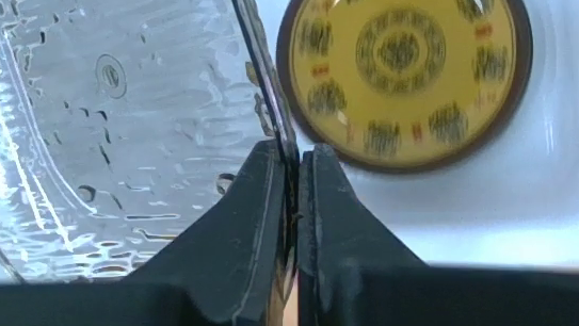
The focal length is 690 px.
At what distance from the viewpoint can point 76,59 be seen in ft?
0.63

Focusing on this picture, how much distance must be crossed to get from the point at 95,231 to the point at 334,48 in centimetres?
25.7

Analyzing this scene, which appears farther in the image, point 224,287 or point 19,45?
point 19,45

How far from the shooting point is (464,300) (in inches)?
1.37

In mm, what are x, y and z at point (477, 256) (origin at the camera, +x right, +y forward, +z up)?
(77, 287, -37)

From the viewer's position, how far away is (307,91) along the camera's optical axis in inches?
16.81

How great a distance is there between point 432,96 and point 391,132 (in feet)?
0.10

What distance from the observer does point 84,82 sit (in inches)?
7.56

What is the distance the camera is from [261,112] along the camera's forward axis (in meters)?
0.16

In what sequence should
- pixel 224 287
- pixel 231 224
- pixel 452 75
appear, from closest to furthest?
pixel 224 287, pixel 231 224, pixel 452 75

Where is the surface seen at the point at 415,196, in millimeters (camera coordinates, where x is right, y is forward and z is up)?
(75, 413, -19)

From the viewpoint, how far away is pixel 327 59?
42.8 cm

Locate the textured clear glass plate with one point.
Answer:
(79, 20)

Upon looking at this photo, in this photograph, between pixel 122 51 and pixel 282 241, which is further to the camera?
pixel 122 51

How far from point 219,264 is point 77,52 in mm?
124

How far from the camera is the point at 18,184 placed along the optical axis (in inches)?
8.39

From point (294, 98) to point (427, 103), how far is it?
82 mm

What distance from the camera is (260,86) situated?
0.527 ft
